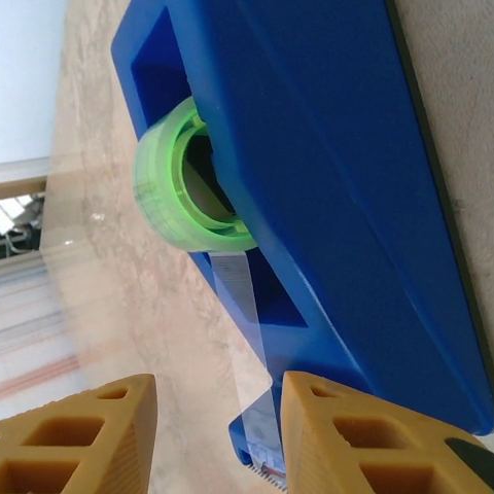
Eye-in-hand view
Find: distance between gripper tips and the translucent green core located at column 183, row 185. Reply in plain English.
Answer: I estimate 49 mm.
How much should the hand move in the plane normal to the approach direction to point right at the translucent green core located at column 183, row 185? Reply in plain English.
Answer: You'd move 9 mm left and 41 mm up.
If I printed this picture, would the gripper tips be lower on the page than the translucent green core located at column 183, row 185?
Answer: Yes.
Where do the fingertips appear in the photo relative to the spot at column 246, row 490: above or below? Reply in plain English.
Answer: In the photo, the fingertips are above the spot at column 246, row 490.
